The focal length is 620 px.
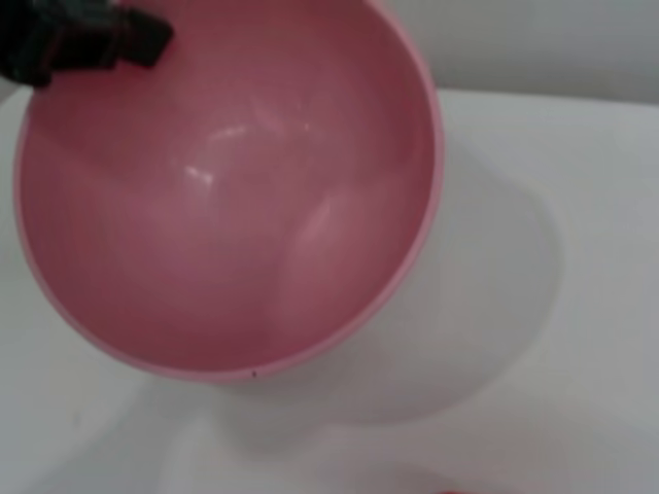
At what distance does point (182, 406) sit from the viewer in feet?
1.11

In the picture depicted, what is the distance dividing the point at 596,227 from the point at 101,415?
0.949ft

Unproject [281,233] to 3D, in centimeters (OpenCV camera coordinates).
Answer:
(-3.0, -0.8, 34.0)

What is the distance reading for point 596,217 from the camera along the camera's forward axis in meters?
0.34

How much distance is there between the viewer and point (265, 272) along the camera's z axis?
0.33 m

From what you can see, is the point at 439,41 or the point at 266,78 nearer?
the point at 266,78

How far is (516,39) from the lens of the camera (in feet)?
1.34

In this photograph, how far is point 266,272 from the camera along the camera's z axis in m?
0.33

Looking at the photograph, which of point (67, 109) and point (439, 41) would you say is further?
point (439, 41)

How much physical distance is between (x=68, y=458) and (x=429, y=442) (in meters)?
0.19

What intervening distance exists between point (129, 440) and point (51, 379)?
74 millimetres

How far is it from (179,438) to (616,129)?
30.3 cm

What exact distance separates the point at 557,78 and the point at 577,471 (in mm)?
262

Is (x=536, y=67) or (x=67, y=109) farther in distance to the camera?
(x=536, y=67)

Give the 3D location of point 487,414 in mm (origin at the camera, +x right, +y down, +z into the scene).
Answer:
(72, 79, 297)

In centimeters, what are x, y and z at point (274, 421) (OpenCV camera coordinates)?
(-3.2, 8.9, 32.2)

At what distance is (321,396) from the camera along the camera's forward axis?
1.061ft

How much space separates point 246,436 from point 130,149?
0.16 metres

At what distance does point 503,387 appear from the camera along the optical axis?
11.92 inches

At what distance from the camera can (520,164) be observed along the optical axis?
0.38m

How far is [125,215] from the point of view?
1.069 feet
